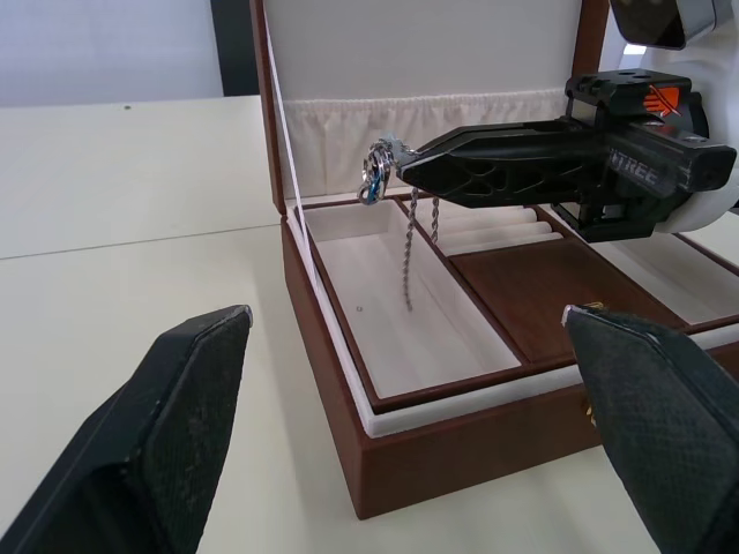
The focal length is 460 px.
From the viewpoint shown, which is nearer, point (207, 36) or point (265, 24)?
point (265, 24)

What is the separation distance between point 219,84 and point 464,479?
0.77m

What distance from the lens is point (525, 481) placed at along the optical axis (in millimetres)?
199

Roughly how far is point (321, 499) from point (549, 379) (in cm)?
10.5

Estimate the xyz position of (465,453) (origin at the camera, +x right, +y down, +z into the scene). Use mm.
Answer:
(38, 68, 175)

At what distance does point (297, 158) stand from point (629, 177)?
0.19 meters

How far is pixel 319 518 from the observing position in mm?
184

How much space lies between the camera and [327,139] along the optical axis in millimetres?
285

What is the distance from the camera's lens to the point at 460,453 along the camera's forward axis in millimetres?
174

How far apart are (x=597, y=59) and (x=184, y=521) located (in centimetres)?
35.1

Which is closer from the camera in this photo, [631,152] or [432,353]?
[631,152]

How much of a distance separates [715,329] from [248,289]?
25.5cm

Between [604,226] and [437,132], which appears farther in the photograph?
[437,132]

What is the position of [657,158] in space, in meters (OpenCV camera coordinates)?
(0.087, -0.036, 0.135)

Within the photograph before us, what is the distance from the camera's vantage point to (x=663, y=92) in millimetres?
145

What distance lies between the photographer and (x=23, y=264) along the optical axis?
316 millimetres

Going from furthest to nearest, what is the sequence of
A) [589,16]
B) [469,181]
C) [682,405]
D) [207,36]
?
[207,36] > [589,16] > [469,181] > [682,405]

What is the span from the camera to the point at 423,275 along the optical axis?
25.6 cm

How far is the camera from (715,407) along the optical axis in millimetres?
61

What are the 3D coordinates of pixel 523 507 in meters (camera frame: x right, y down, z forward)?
(0.065, 0.096, 0.190)

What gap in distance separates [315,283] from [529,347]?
0.323 feet

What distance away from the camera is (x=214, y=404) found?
0.08 m

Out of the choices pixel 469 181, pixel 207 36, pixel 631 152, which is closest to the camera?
pixel 631 152
